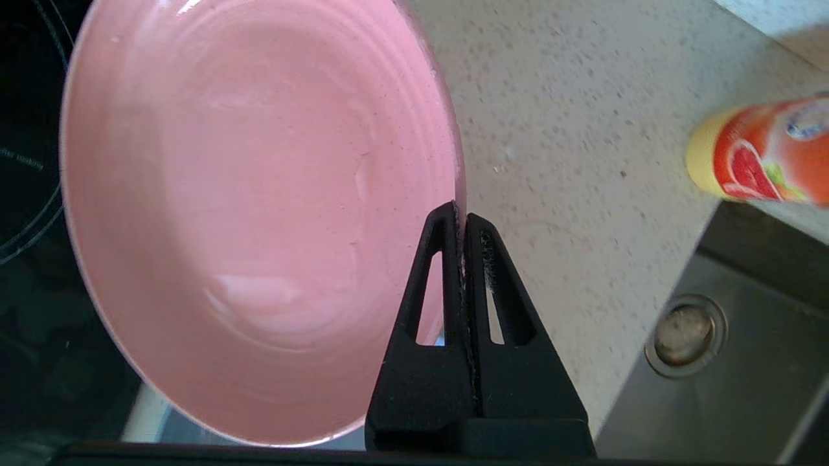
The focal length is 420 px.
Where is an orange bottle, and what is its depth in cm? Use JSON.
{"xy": [765, 155], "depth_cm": 21.4}
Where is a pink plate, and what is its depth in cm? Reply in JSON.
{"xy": [252, 220], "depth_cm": 19.1}
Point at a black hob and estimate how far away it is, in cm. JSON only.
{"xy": [26, 162], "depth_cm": 20.7}
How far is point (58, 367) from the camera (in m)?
0.227
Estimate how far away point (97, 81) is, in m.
0.172
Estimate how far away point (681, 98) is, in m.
0.248
